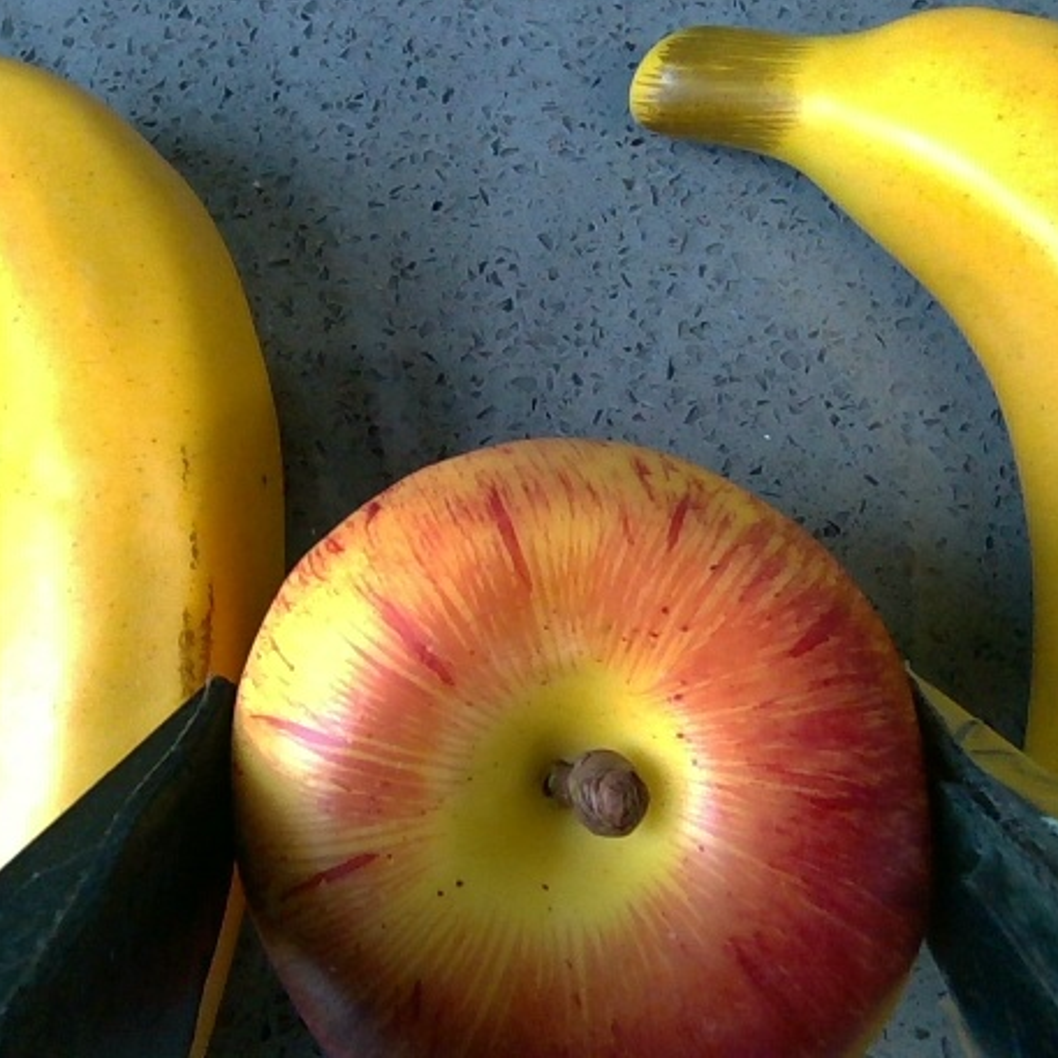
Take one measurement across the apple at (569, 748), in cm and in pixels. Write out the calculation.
Real size ≈ 6.0 cm
Endpoints: (234, 748), (920, 748)
Apparent size = 920 − 234 = 686 px
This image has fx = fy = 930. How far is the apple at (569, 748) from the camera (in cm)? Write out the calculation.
Distance = focal length × real size / apparent size = 930 × 6.0 / 686 = 8.1 cm
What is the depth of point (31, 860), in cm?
7.0
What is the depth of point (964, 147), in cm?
13.3
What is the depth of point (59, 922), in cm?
6.4
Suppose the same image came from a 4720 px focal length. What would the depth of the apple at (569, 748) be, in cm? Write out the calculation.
Distance = focal length × real size / apparent size = 4720 × 6.0 / 686 = 41.3 cm
